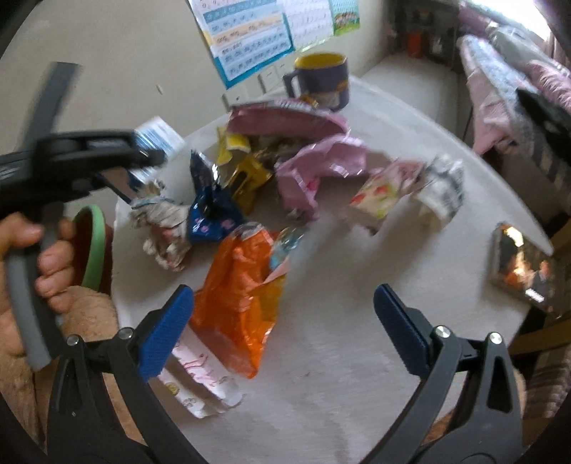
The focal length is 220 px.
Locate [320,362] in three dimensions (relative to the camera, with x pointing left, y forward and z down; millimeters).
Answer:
(-29, 151, 112)

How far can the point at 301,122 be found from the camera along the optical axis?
9.48 inches

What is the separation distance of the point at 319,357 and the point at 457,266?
0.499ft

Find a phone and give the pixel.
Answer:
[521, 264]

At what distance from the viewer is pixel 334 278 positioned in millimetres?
185

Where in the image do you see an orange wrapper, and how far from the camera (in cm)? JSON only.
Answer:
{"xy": [239, 296], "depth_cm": 15.1}

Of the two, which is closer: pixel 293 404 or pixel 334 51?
pixel 293 404

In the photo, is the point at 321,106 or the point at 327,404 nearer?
the point at 327,404

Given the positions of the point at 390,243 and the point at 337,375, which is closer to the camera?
the point at 337,375

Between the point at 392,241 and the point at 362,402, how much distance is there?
0.148 metres

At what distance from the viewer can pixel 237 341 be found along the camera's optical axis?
0.147 metres

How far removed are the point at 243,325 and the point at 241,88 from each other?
0.733 meters

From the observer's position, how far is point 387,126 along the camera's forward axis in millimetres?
270

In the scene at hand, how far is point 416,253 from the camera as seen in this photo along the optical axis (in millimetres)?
177

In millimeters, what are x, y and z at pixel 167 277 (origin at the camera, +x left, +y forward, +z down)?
(135, 222, 61)

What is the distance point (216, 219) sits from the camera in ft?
0.716

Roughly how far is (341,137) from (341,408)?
25.2 cm

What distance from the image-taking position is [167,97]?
461mm

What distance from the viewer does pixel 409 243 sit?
18.4 cm
